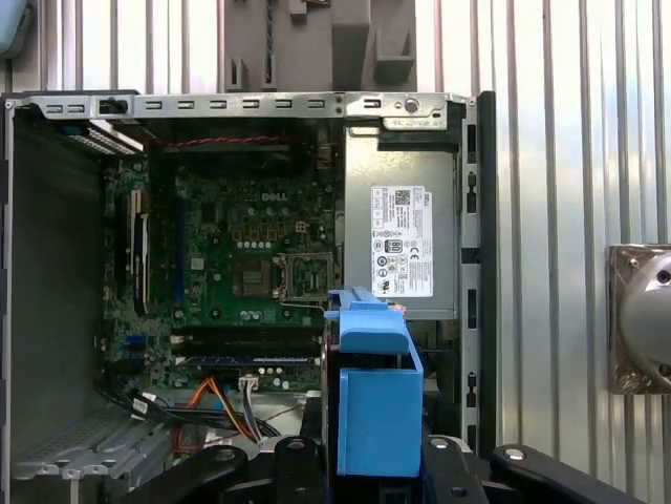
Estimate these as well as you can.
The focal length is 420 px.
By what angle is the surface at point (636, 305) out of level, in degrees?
Roughly 76 deg.
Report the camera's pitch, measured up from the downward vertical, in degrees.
Roughly 2 deg.
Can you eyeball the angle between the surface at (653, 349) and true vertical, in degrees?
Roughly 11 deg.
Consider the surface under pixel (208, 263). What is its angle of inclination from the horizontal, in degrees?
Roughly 0 deg.
